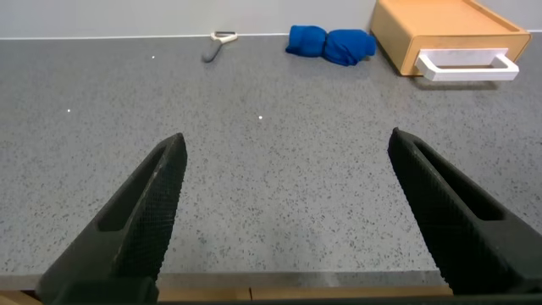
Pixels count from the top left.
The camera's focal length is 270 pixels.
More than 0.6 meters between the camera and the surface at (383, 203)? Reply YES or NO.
NO

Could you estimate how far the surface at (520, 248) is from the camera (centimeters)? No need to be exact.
Roughly 7 centimeters from the viewpoint.

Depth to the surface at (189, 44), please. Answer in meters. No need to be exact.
The surface at (189, 44) sits about 0.62 meters away.

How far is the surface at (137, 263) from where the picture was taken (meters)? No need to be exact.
0.07 meters.

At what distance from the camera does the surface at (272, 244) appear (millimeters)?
279 millimeters.

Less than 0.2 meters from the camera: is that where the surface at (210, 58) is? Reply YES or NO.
NO

